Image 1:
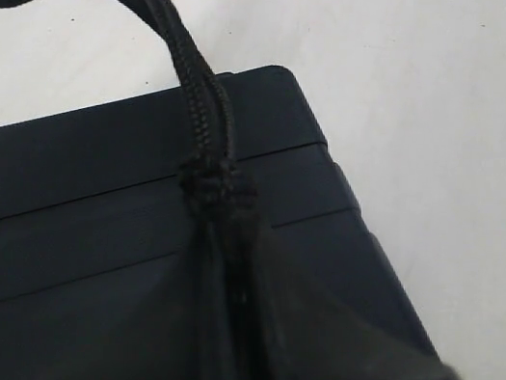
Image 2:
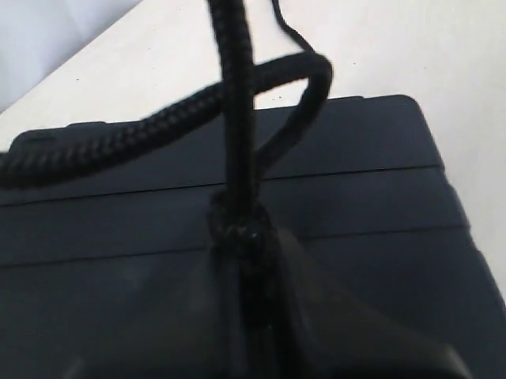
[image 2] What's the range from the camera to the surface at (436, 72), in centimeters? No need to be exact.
35
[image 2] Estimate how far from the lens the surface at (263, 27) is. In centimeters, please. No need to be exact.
41
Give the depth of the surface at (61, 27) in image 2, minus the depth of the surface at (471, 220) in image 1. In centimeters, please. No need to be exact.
10
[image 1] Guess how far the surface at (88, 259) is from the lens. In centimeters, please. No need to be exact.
17
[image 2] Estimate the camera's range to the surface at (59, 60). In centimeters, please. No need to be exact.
39
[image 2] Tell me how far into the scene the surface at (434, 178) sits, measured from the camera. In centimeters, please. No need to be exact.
20
